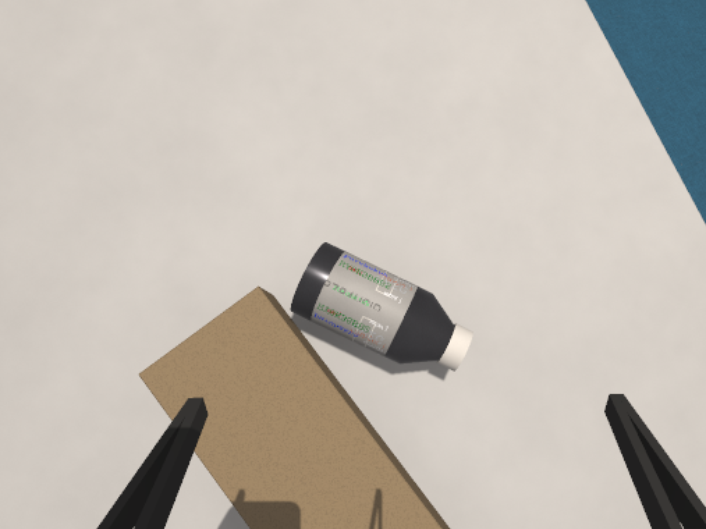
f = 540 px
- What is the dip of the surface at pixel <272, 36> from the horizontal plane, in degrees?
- Approximately 0 deg.
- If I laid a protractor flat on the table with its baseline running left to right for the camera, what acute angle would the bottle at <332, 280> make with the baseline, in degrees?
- Approximately 26 deg.
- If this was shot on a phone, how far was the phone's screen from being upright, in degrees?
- Approximately 80 deg.
